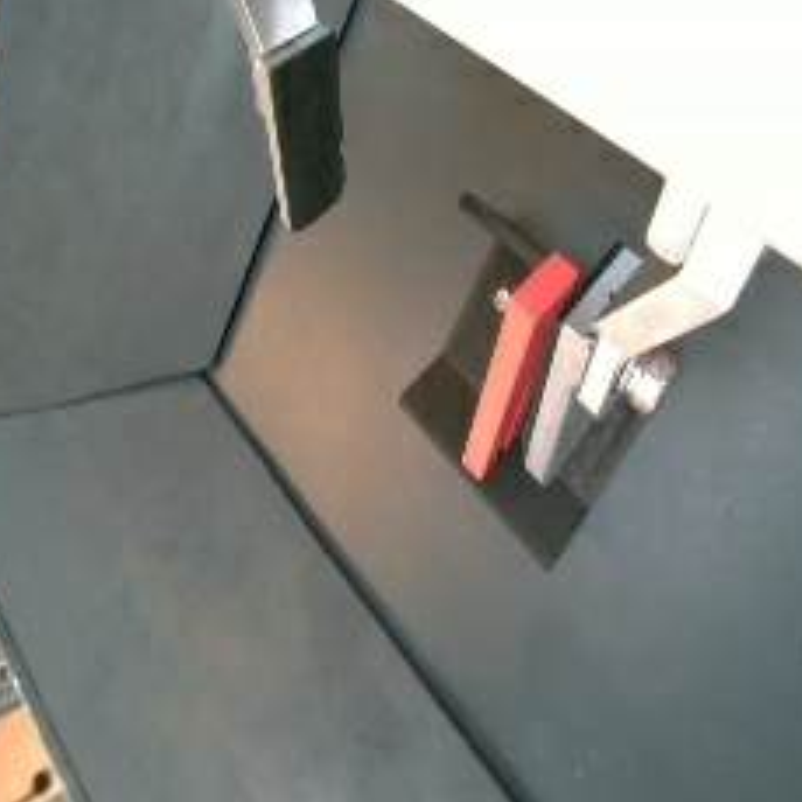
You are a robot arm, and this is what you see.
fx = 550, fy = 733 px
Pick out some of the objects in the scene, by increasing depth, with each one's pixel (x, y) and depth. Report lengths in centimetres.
red rectangular block: [513, 379], 26.7 cm
black plastic holder: [443, 397], 34.9 cm

